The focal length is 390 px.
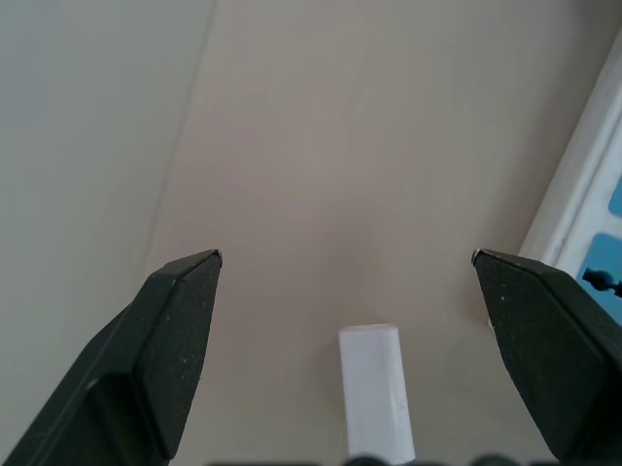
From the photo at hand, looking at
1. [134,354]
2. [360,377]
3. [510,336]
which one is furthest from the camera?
[360,377]

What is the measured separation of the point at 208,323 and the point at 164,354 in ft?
0.088

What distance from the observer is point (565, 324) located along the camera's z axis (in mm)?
67

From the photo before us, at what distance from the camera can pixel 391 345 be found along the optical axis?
12.9 cm

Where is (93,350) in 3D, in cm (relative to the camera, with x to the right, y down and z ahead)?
(-3.6, 1.9, 6.1)

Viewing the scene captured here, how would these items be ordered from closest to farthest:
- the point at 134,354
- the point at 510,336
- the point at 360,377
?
1. the point at 134,354
2. the point at 510,336
3. the point at 360,377

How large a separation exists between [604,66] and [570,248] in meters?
0.084

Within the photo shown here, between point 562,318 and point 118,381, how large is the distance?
7.5 centimetres

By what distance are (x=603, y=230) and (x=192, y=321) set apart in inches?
5.61

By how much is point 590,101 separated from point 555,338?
0.134 metres

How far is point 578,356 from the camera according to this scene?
6.4 centimetres

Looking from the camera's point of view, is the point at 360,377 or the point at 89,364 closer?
the point at 89,364

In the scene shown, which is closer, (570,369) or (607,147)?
(570,369)

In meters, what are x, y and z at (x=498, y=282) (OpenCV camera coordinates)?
(0.045, 0.012, 0.092)

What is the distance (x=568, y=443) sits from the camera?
6.8 cm

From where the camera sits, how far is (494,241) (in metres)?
0.158

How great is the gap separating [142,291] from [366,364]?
0.084 meters

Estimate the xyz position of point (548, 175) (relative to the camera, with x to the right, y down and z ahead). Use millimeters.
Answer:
(99, -25, 159)

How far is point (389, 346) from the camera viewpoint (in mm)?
129

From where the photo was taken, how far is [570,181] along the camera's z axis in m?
0.145

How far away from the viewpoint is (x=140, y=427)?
0.205 feet

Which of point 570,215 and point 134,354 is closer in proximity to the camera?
point 134,354

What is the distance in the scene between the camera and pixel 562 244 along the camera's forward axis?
14.0 centimetres
